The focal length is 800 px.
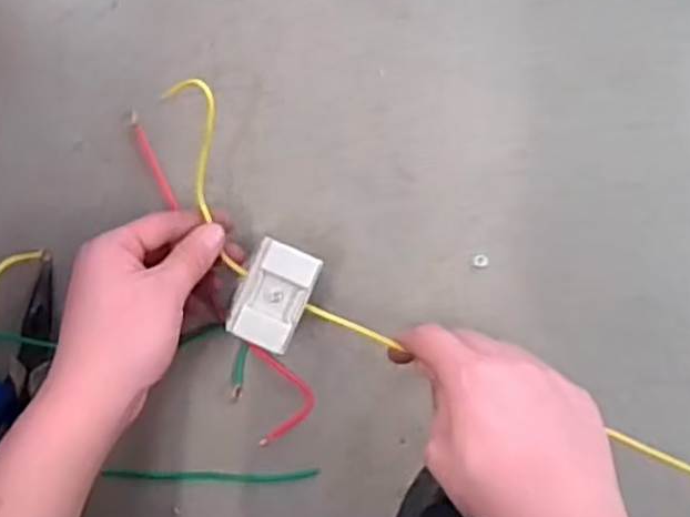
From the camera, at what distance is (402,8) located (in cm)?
54.3

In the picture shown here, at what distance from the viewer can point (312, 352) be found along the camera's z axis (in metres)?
0.549

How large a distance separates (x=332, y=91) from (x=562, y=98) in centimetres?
15.6

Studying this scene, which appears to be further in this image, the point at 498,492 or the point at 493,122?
the point at 493,122

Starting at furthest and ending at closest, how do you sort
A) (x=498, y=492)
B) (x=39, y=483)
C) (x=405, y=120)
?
(x=405, y=120), (x=498, y=492), (x=39, y=483)

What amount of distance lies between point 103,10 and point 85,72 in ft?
0.148

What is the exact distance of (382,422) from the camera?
0.556 m

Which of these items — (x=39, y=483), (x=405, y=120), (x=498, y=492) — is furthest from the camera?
(x=405, y=120)

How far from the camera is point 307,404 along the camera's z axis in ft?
1.792

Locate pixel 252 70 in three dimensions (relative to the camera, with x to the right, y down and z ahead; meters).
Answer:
(-0.063, -0.126, 0.529)

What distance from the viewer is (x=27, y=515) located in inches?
14.61

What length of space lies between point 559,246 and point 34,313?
0.351 m

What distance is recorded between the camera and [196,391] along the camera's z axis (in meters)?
0.537

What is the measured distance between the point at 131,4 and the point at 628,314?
39.1 cm

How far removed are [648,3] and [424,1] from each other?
0.493ft

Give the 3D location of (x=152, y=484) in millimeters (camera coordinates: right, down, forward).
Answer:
(-128, 149, 531)

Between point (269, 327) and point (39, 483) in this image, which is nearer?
point (39, 483)

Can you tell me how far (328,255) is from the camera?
1.780 feet

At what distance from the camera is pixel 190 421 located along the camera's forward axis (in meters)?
0.536

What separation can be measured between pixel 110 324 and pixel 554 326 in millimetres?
297

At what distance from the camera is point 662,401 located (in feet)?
1.887

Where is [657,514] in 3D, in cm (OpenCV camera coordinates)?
(20.0, 16.6, 58.8)
